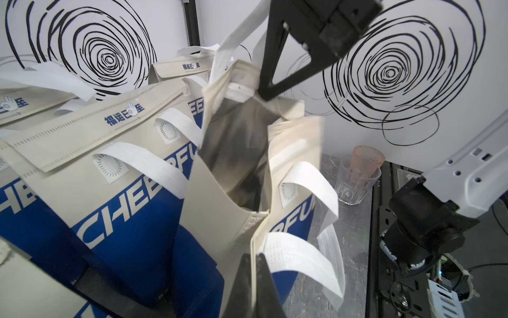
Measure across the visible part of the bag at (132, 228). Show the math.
True size ≈ 26.3 cm
Opposite edges: (87, 106), (158, 297)
Size in the image = √((158 − 87)² + (297 − 106)²) = 204 px
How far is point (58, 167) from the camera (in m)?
0.150
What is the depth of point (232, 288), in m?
0.070
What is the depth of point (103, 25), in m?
0.477
